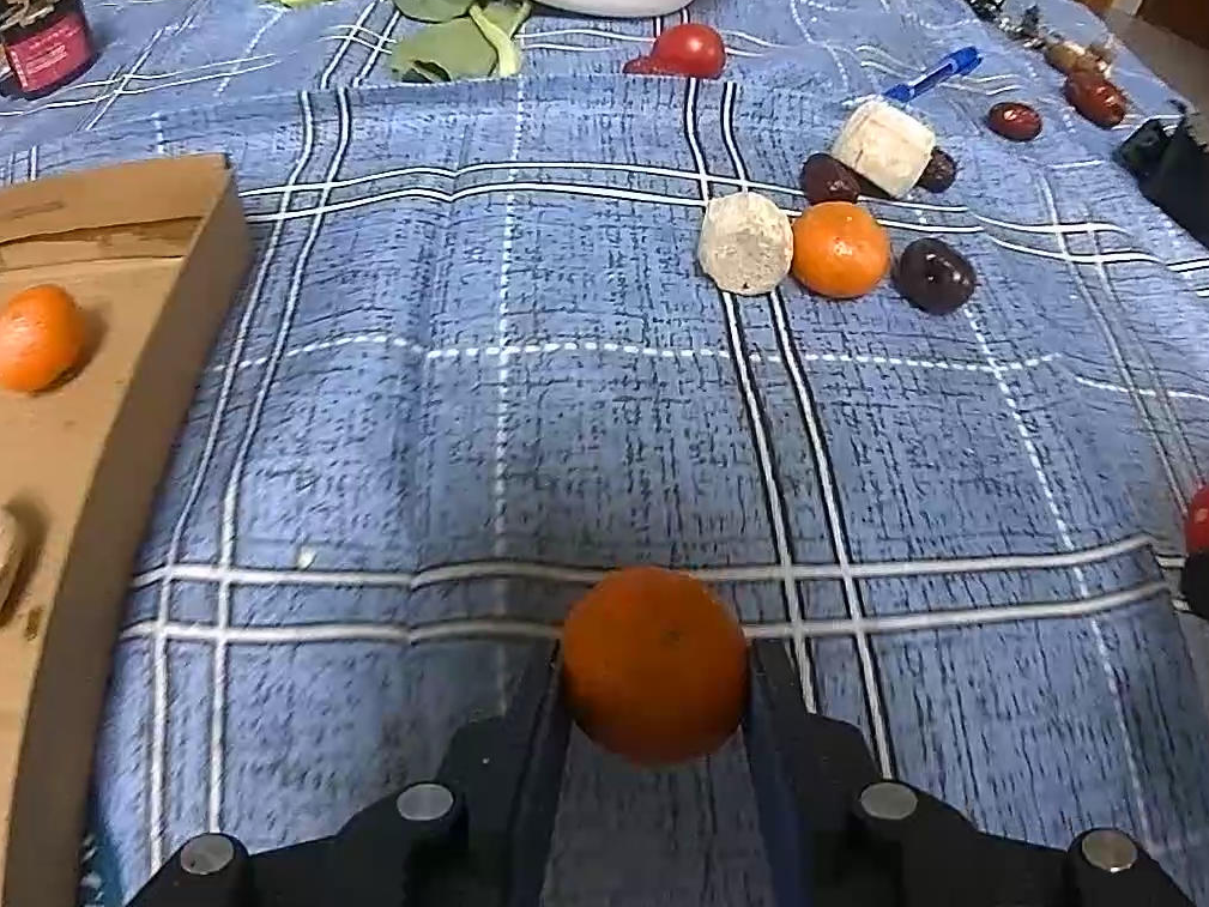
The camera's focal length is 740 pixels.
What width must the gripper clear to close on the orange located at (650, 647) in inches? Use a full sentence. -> For the orange located at (650, 647), the width is 1.1 inches.
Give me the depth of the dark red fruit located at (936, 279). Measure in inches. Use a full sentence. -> Relative to the camera, the dark red fruit located at (936, 279) sits at a depth of 8.9 inches.
